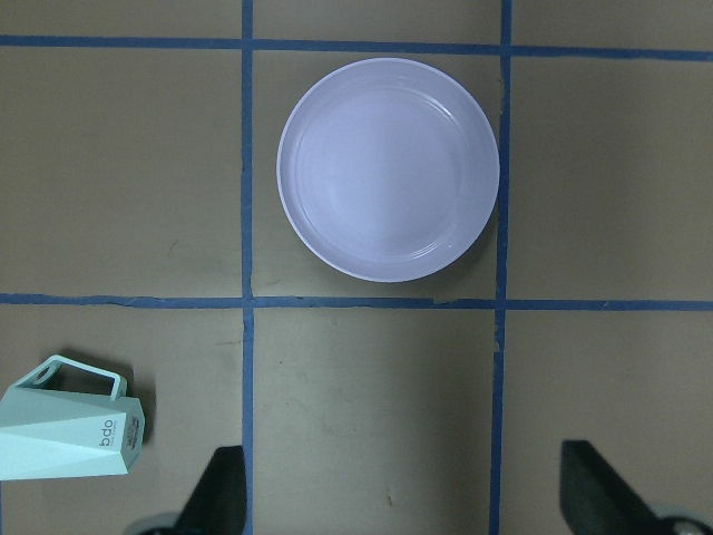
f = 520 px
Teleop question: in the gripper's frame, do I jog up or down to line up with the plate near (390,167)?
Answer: up
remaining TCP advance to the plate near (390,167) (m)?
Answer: 0.343
